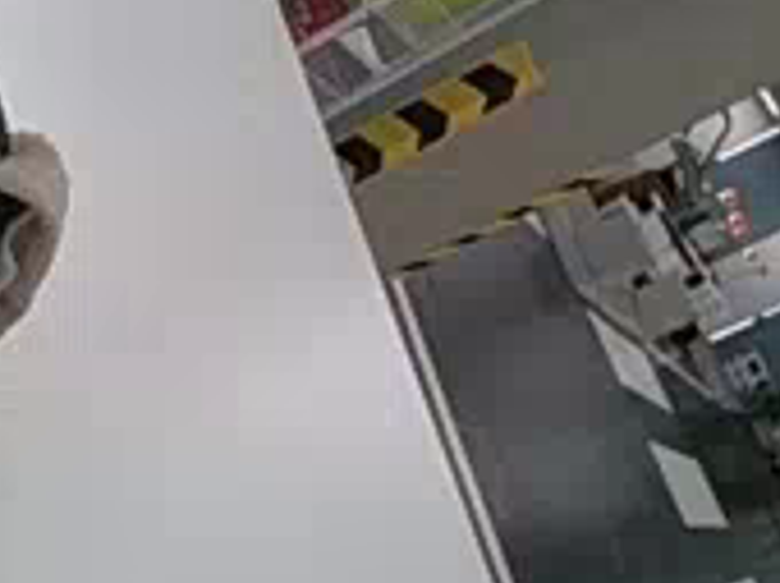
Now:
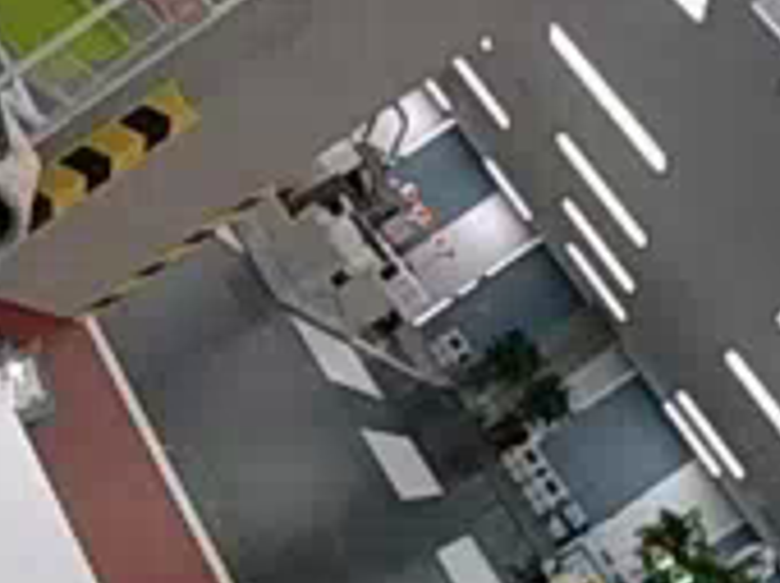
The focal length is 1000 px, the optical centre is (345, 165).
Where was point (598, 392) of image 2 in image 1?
out of view
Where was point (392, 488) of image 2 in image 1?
[675, 510]
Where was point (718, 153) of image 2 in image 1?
out of view
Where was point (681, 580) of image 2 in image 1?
out of view
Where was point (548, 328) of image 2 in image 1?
out of view
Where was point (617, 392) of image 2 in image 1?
out of view
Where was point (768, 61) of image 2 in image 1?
out of view
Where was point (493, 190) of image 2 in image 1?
out of view
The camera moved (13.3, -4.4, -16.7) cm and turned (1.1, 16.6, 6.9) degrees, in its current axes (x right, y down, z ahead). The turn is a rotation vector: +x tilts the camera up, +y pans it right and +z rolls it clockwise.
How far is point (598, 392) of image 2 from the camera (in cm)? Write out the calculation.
Same point in image 1: out of view, so can't triangulate
Estimated depth: about 974.3 cm
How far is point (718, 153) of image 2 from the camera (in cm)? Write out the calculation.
Same point in image 1: out of view, so can't triangulate
Estimated depth: about 541.9 cm
